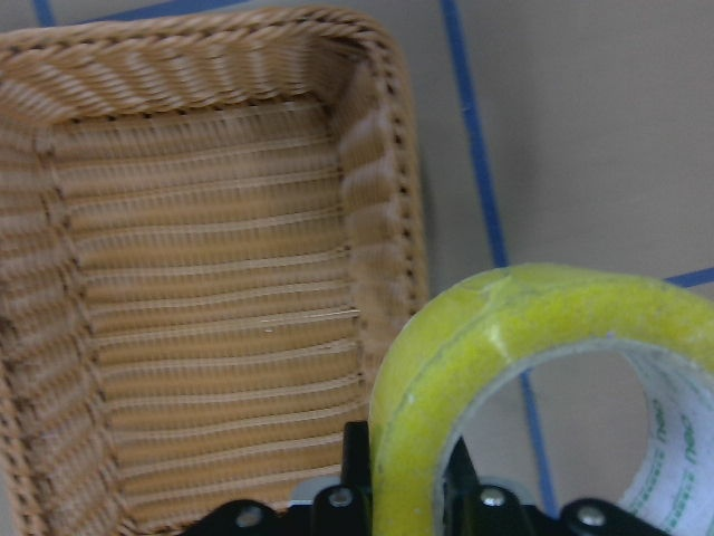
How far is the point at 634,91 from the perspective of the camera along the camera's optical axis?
323 millimetres

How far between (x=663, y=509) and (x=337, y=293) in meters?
0.216

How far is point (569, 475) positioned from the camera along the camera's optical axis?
0.362 metres

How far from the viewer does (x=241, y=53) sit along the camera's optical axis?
265mm

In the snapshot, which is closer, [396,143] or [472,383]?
[472,383]

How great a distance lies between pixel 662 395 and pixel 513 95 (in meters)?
0.222

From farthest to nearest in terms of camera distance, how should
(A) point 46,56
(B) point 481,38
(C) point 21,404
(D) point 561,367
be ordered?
(D) point 561,367 > (B) point 481,38 > (C) point 21,404 > (A) point 46,56

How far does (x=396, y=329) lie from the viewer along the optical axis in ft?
1.013

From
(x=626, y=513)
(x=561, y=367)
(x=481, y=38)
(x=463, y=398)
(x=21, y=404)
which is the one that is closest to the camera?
(x=626, y=513)

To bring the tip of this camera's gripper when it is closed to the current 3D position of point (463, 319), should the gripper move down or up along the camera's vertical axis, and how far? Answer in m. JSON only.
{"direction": "up", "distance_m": 0.045}

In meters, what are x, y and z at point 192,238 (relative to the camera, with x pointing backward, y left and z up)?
(-0.329, 0.108, 0.018)

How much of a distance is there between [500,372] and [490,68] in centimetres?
25.0

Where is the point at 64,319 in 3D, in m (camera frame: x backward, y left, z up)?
(-0.319, 0.185, -0.033)

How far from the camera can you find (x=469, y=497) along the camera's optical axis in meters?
0.117

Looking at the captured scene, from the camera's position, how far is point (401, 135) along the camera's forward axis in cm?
26.9

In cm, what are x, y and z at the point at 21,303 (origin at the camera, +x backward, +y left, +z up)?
(-29.1, 19.2, -2.0)

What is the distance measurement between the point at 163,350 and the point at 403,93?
221 millimetres

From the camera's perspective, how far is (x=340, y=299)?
0.334 m

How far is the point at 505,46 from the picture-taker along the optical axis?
31.8cm

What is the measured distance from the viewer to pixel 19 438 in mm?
279

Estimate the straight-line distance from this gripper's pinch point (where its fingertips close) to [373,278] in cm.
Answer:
16.7

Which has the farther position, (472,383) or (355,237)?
(355,237)

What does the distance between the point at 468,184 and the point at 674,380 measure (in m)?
0.210

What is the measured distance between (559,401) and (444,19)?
0.261 metres

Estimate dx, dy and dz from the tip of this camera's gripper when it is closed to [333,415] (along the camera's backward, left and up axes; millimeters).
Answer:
(-185, 31, -41)

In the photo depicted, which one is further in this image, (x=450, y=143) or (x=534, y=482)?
(x=534, y=482)

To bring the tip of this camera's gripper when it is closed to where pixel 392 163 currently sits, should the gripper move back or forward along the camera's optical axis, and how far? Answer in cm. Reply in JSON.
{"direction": "forward", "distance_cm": 10.9}
